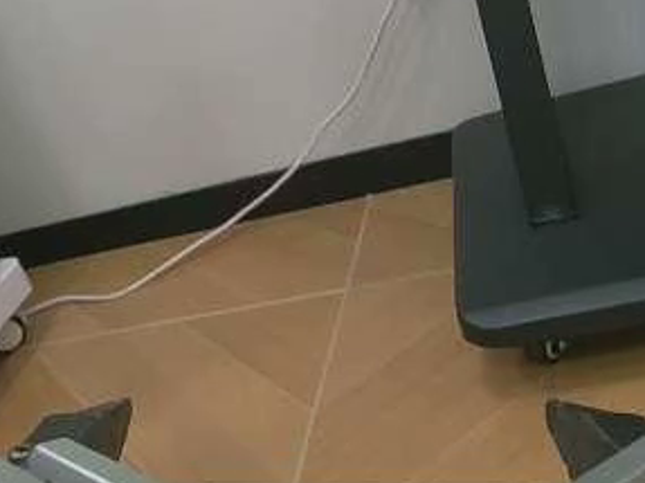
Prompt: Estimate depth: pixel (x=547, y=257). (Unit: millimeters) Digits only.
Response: 708

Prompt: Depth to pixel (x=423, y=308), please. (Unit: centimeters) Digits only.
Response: 86.5

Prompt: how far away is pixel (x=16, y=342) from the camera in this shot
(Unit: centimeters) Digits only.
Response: 105.6

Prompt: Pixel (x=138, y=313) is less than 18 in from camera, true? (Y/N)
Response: N.

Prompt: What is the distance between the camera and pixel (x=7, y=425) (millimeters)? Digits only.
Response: 909

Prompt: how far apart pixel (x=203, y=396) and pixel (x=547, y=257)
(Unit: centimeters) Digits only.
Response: 35.4

